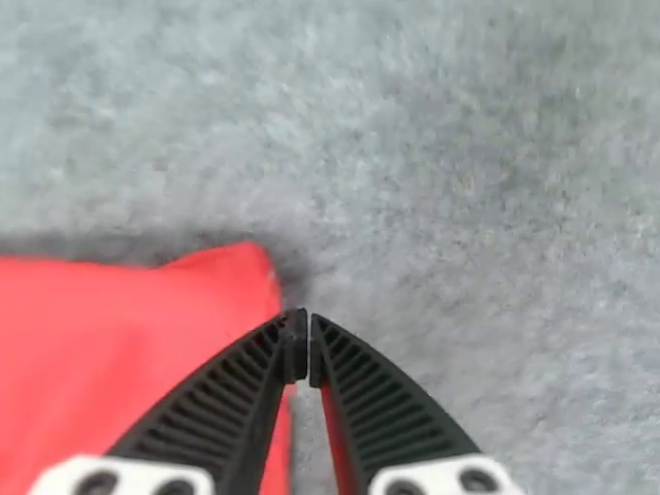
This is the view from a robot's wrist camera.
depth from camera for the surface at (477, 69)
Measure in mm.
201 millimeters

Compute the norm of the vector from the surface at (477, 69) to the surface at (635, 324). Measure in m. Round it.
0.15 meters

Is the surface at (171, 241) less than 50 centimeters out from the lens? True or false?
true

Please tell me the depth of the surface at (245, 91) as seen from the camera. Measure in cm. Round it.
19 centimeters

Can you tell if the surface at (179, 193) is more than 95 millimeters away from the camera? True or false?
true

